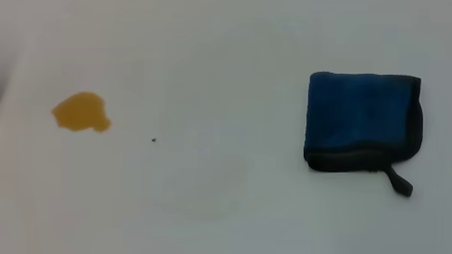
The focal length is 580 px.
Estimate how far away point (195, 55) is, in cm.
65.0
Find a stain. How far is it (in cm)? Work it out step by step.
Location: (79, 112)
Endpoints: (52, 110), (104, 112)
Apparent size = sqrt((104 - 52)**2 + (112 - 110)**2) = 52 px
Actual size ~ 5.6 cm
Distance = focal length * actual size / apparent size = 580 * 5.6 / 52 = 62.5 cm
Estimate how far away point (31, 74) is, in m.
0.647
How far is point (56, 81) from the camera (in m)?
0.639
